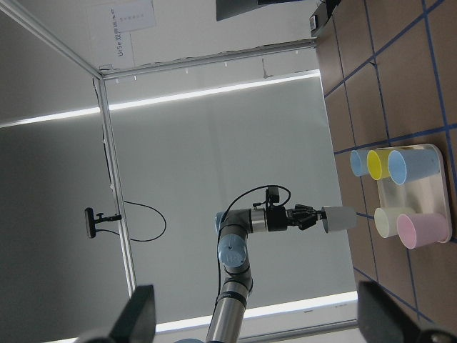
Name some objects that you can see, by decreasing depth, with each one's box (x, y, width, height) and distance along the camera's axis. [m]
- blue cup: [350, 150, 19, 27]; 0.959 m
- yellow cup: [367, 149, 26, 31]; 0.823 m
- white tray: [377, 144, 76, 99]; 0.766 m
- blue cup: [388, 149, 52, 36]; 0.748 m
- pink cup: [397, 213, 51, 36]; 0.701 m

